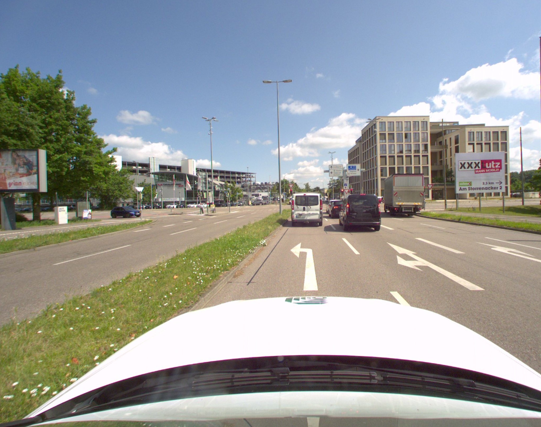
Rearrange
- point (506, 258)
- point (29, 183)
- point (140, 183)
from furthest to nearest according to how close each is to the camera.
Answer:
point (140, 183)
point (29, 183)
point (506, 258)

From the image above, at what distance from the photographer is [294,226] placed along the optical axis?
1496 centimetres

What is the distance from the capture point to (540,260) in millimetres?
5533

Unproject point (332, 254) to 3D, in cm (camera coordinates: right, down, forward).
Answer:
(180, 114, 711)

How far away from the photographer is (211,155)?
131ft

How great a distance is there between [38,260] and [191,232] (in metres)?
6.25

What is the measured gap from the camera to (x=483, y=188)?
23932mm

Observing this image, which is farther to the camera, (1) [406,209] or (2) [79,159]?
(2) [79,159]

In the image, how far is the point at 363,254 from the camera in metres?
6.89

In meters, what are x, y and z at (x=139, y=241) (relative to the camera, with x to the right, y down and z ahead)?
(-5.58, 1.18, 12.08)

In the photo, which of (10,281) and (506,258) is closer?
(506,258)

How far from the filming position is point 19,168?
62.7 ft

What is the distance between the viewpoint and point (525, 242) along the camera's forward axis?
25.8ft

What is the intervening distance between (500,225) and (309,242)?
1087 cm

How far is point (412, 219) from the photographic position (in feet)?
59.6

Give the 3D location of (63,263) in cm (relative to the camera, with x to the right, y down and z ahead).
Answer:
(-571, 136, 808)

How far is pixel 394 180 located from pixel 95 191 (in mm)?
70958

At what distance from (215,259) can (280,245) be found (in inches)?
127

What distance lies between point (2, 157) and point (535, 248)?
2890 centimetres

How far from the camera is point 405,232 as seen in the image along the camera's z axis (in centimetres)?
1148

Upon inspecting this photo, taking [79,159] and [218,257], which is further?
[79,159]

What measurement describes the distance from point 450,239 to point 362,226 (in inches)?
173

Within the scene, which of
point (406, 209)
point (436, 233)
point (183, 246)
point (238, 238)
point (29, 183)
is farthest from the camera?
point (406, 209)
